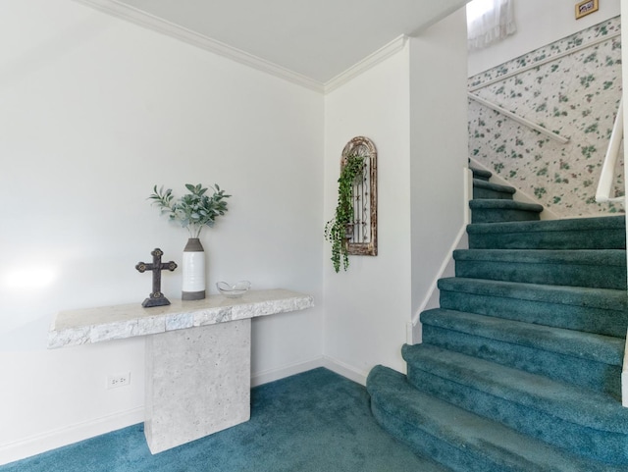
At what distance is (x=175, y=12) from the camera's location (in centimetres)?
204

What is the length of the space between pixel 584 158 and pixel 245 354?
348cm

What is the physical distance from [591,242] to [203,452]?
274cm

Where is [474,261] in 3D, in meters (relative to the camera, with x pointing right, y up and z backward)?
(1.25, -0.20, -2.45)

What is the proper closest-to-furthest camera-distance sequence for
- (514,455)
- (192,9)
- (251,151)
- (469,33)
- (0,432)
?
(514,455) → (0,432) → (192,9) → (251,151) → (469,33)

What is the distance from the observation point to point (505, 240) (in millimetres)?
2484

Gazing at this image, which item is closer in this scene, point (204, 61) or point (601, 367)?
point (601, 367)

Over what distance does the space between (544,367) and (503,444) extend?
0.49 metres

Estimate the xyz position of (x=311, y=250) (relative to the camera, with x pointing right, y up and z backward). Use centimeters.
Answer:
(-2, -14, -292)

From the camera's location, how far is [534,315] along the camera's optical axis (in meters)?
1.92

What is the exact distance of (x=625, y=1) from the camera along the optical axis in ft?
4.43

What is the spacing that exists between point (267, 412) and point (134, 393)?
0.85m

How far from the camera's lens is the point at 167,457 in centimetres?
169

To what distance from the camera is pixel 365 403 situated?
221 cm

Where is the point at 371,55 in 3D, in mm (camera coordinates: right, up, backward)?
(458, 1442, -2514)

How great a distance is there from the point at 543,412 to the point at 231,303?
65.8 inches

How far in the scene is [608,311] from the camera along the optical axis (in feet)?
5.44

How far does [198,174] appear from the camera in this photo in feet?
7.50

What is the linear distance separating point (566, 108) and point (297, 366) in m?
3.56

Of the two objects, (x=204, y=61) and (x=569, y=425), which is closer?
(x=569, y=425)

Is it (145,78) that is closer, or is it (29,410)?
(29,410)

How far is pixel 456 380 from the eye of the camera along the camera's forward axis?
5.83ft

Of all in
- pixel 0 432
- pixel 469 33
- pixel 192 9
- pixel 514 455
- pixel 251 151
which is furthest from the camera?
pixel 469 33
